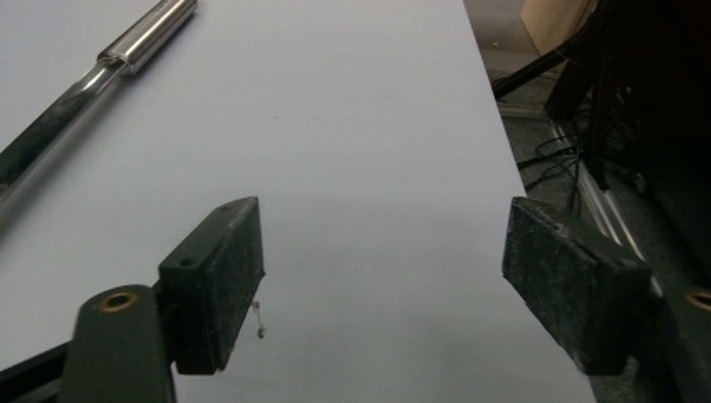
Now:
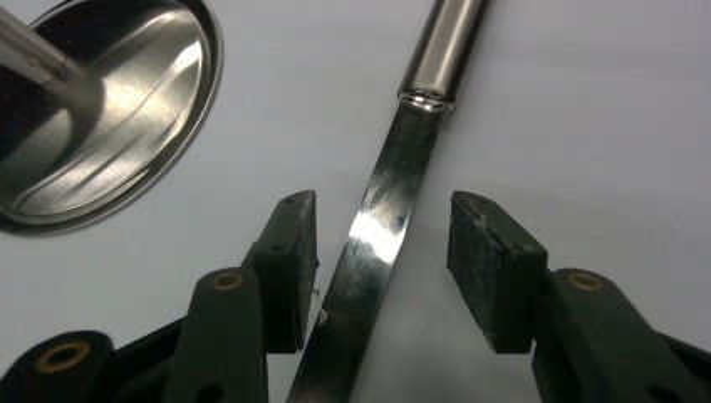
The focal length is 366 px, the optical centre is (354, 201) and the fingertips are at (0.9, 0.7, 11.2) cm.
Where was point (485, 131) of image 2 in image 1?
[165, 87]
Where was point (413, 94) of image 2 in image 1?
[107, 59]
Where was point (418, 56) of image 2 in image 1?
[124, 33]
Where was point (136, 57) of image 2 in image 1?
out of view
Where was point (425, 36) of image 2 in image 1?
[137, 21]
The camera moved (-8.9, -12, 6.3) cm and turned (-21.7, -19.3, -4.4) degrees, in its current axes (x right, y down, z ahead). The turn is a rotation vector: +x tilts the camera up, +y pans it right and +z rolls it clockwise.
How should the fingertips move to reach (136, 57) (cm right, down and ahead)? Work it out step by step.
Same point in image 1: out of view, so can't triangulate
Depth by eye ≈ 18.8 cm
Right of the camera = (x − centre x) × depth ÷ focal length = (136 − 354) × 18.8 ÷ 366 = -11.2 cm
Down from the camera = (y − centre y) × depth ÷ focal length = (57 − 201) × 18.8 ÷ 366 = -7.4 cm
From the fingertips = (right, down, depth) − fingertips = (-11.2, -7.4, 18.8) − (0.9, 0.7, 11.2) = (-12.1, -8.1, 7.6) cm
Between the fingers? no
